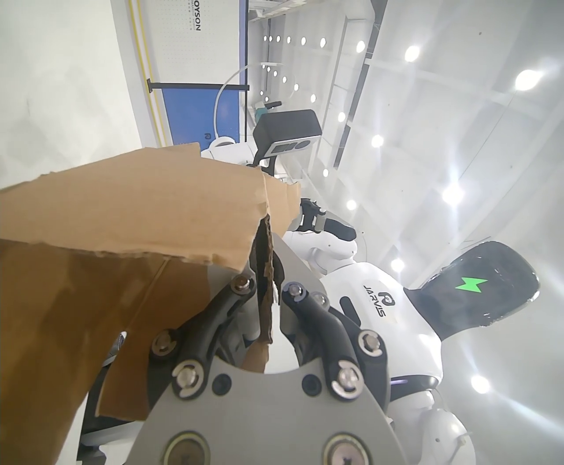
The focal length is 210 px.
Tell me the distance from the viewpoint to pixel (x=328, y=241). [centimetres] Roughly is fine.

About 59 centimetres from the camera.

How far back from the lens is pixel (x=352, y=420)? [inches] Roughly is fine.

It's 2 inches away.

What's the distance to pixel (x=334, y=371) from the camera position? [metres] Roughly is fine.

It's about 0.06 metres away.

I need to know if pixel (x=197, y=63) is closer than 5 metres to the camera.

Yes.

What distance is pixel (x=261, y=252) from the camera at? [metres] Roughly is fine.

It's roughly 0.12 metres from the lens.

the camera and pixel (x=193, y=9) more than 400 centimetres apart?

No.

